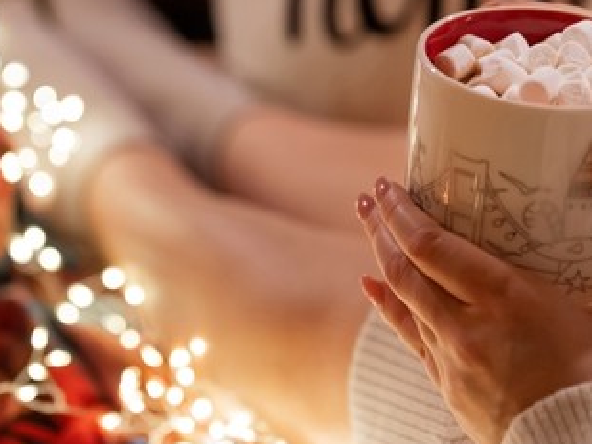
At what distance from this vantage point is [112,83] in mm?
1067

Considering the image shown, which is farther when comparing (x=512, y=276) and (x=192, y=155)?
(x=192, y=155)

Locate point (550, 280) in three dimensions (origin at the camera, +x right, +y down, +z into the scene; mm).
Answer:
(106, 25, 517)

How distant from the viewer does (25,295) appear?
2.91 ft

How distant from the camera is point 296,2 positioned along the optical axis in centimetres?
92

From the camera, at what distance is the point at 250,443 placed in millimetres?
728

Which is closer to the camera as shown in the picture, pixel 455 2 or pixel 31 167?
pixel 455 2

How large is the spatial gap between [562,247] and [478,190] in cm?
4

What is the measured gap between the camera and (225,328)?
0.80 m

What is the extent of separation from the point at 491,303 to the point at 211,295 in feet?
1.12

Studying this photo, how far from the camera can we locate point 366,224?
0.56m

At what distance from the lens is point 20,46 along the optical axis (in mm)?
1079

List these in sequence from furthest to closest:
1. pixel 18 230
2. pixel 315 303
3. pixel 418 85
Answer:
pixel 18 230 → pixel 315 303 → pixel 418 85

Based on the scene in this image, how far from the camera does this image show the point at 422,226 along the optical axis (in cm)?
51

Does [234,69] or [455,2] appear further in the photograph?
[234,69]

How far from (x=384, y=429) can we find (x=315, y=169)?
0.97ft

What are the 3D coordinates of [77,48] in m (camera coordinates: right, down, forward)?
(-0.20, -0.16, 1.11)

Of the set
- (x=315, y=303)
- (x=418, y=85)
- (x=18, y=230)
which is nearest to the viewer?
(x=418, y=85)

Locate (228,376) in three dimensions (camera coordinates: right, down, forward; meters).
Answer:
(-0.04, 0.10, 0.79)

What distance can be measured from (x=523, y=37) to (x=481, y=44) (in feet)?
0.09

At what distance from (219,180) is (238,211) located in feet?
0.43

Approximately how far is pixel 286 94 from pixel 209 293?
0.24m

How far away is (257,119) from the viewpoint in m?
0.98
